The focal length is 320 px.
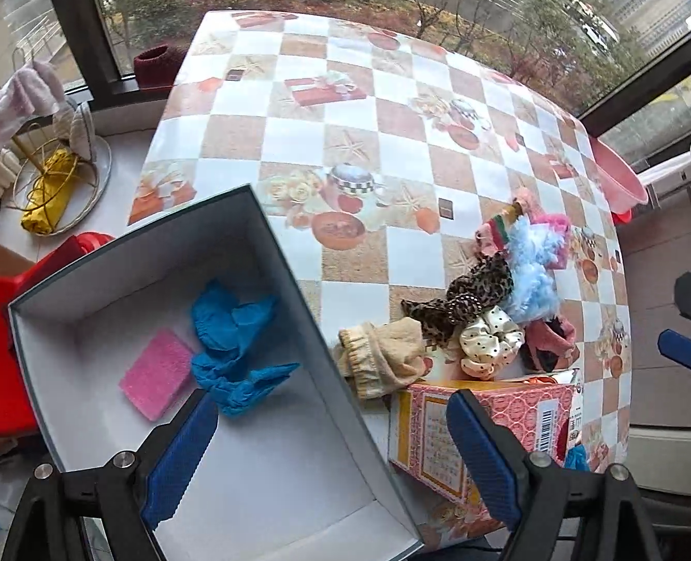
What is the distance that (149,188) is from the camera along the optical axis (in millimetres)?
271

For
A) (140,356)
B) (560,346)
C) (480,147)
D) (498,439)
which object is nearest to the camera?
(498,439)

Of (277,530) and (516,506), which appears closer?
(516,506)

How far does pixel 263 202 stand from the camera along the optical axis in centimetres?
29.9

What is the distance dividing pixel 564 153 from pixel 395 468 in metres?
0.607

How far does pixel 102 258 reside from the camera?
0.168 metres

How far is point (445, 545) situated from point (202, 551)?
10.19 inches

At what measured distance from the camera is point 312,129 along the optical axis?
333 millimetres

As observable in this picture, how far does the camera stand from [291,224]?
300 mm

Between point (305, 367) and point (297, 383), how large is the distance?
0.015 metres

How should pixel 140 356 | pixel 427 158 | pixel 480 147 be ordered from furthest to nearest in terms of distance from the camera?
pixel 480 147
pixel 427 158
pixel 140 356

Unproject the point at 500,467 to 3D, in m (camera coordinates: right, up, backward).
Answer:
(0.042, -0.048, -0.066)

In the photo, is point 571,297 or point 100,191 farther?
point 100,191

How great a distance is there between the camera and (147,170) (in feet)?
0.901

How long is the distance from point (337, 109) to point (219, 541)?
19.02 inches

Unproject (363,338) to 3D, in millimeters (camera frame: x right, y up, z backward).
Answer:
(15, -47, -255)

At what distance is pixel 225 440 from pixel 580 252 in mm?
555

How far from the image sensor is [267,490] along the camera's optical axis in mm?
230

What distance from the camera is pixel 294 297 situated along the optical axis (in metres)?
0.201

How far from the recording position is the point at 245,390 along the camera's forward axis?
210 mm

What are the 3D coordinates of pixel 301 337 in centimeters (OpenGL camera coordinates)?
(-3.3, -4.3, -23.5)

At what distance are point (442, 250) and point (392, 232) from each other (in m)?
0.060
